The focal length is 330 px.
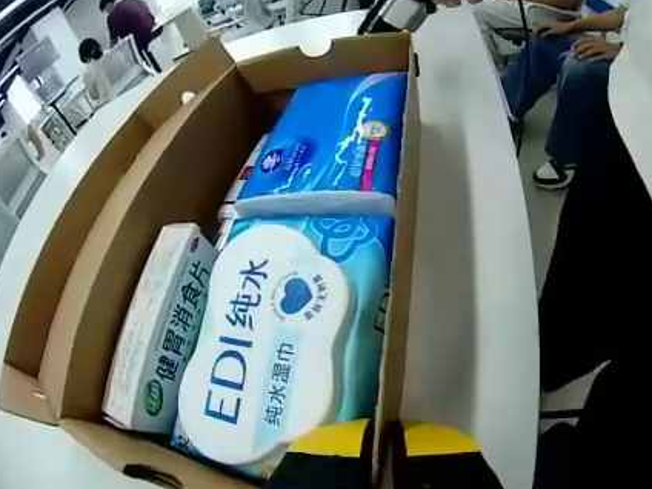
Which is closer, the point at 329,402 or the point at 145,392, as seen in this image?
the point at 329,402

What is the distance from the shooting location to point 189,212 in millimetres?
214

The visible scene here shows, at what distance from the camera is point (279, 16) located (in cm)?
191.5

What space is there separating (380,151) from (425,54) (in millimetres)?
288

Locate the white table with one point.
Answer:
(459, 211)

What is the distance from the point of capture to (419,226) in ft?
0.701

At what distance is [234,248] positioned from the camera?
16.3 cm

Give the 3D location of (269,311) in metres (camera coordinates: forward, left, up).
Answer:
(0.136, 0.024, -0.028)

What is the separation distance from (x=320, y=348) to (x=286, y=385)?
0.020 meters

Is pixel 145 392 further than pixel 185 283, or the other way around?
pixel 185 283

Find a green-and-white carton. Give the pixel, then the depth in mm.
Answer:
[162,326], 151 mm

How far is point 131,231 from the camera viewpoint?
16.8cm

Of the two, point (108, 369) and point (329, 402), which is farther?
point (108, 369)

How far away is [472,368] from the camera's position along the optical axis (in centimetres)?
15.3

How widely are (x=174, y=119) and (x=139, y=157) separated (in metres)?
0.059

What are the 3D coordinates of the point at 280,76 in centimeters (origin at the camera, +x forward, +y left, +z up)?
(25.4, 4.4, 14.5)

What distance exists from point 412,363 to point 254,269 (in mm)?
97

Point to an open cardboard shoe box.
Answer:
[99, 259]

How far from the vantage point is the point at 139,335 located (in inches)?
5.69

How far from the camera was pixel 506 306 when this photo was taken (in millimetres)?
166
